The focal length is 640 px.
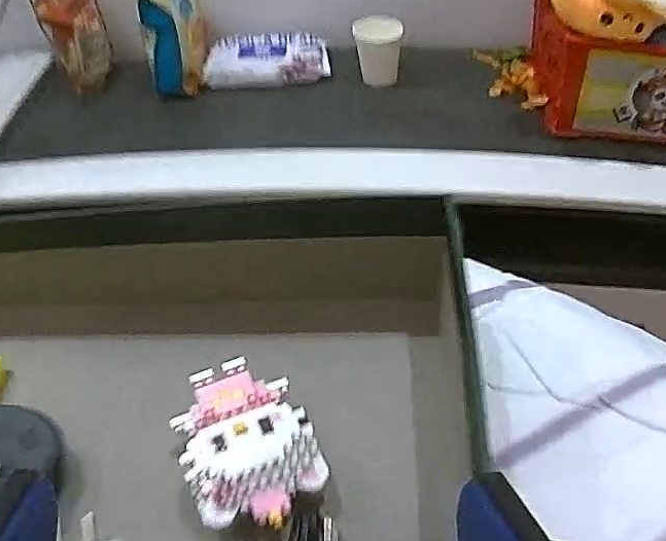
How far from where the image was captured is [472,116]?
88.0 centimetres

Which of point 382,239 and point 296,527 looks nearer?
point 296,527

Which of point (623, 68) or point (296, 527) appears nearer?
point (296, 527)

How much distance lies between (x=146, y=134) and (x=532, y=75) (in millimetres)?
594

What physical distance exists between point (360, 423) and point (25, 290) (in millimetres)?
156

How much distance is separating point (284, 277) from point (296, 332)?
0.024 meters

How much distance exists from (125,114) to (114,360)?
77.3cm

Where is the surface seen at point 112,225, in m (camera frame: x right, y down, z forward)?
(-0.085, -0.018, 0.236)

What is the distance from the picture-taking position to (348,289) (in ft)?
0.820

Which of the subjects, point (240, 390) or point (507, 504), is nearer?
point (507, 504)

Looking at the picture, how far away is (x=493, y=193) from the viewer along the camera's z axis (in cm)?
77.0

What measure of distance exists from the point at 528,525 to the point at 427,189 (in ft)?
2.316

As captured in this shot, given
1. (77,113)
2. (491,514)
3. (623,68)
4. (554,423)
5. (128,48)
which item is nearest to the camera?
(491,514)

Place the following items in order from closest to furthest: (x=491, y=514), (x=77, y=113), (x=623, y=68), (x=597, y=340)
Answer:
(x=491, y=514) → (x=597, y=340) → (x=623, y=68) → (x=77, y=113)

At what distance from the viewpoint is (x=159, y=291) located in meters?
0.257

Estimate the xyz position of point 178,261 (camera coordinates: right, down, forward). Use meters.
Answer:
(-0.061, -0.004, 0.247)

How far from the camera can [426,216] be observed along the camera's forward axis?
0.229 metres

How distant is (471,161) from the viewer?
81.3 cm

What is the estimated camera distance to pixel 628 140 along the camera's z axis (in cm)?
83.7

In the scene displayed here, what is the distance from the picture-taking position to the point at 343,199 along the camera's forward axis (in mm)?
227

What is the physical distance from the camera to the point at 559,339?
250 mm

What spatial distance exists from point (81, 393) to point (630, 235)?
756 millimetres

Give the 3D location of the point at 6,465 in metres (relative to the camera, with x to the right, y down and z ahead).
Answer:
(-0.116, 0.070, 0.199)
